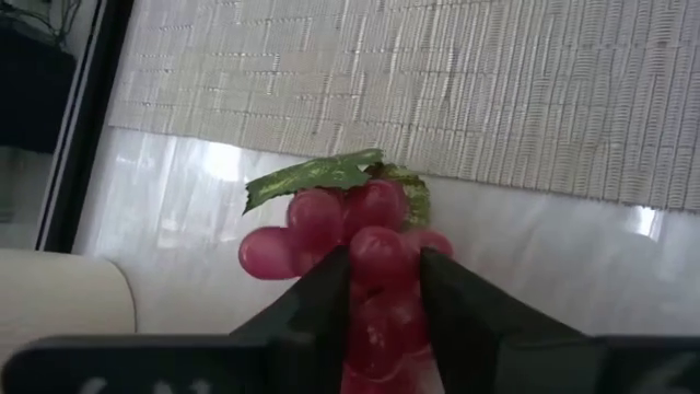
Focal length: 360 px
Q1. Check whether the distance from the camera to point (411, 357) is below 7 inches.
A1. yes

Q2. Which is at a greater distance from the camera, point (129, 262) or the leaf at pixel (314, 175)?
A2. point (129, 262)

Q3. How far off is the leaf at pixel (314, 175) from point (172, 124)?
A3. 6.3 inches

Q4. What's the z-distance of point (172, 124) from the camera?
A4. 8.9 inches

